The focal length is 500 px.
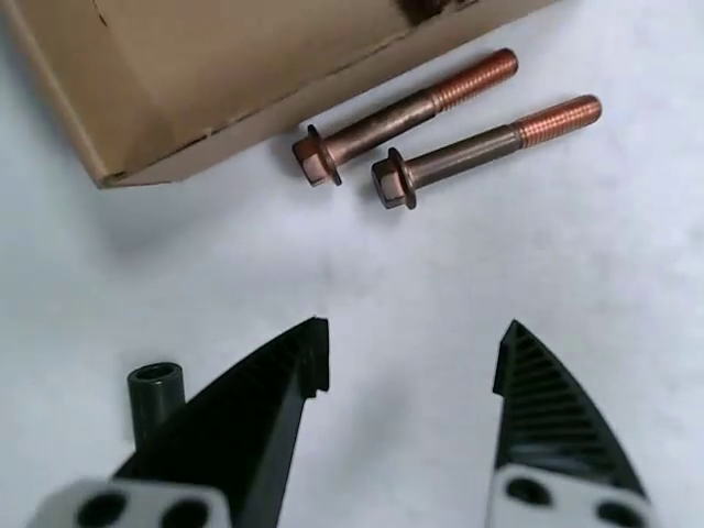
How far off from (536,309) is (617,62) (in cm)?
7.9

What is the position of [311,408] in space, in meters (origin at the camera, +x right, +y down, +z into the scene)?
(-0.011, 0.052, 0.174)

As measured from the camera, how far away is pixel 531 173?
0.507 feet

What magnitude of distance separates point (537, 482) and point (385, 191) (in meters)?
0.094

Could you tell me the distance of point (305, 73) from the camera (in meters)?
0.148

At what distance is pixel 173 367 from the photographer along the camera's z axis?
168 mm

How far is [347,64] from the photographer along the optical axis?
10.9 cm

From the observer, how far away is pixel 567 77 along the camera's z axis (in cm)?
14.8

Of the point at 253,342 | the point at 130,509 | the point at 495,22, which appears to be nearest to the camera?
the point at 130,509

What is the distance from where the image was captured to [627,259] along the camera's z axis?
16.1 centimetres

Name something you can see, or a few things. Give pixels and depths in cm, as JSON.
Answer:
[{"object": "small black hollow cylinder", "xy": [155, 394], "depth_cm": 16.0}, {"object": "brown cardboard box", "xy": [220, 66], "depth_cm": 14.7}]

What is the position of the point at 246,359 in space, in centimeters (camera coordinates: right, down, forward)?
(-2.2, 2.3, 11.3)

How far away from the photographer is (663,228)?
159 mm

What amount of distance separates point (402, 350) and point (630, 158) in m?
0.093

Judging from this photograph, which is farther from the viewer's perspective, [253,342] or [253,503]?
[253,342]

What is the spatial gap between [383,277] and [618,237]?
0.076 metres

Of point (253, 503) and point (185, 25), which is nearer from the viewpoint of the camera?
point (253, 503)

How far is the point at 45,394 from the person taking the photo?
0.174 metres
